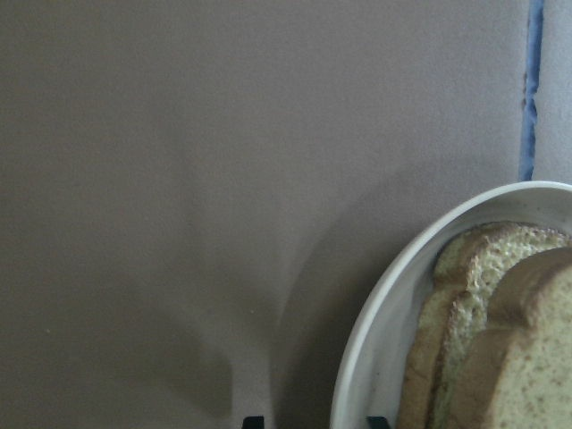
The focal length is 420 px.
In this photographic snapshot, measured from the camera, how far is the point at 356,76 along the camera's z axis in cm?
17.6

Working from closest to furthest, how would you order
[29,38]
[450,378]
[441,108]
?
[29,38] < [450,378] < [441,108]

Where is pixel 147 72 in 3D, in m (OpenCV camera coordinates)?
(-0.049, -0.051, 0.148)

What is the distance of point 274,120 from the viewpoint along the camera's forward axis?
0.17 m

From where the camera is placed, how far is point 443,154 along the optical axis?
194 millimetres

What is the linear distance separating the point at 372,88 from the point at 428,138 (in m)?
0.04

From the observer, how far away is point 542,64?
0.696 feet

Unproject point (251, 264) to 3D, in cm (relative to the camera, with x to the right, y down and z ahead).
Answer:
(-1.4, 1.9, 16.5)

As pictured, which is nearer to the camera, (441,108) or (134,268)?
(134,268)

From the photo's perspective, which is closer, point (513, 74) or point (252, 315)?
point (252, 315)

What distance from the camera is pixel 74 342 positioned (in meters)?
0.14

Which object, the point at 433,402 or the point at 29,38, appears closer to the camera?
the point at 29,38

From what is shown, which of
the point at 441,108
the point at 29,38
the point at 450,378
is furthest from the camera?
the point at 441,108

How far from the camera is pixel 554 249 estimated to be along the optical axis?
5.94 inches

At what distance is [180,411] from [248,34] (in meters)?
0.15

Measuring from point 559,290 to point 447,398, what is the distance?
0.06 metres

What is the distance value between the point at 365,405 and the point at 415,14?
169 mm

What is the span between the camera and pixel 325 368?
178 millimetres

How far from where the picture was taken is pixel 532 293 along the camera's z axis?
0.14 m

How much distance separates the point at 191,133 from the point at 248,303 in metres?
0.07

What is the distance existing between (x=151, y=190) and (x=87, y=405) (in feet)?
0.26

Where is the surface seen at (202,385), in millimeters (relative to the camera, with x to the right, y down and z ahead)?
(-32, 65, 160)

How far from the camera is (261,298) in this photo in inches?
6.55
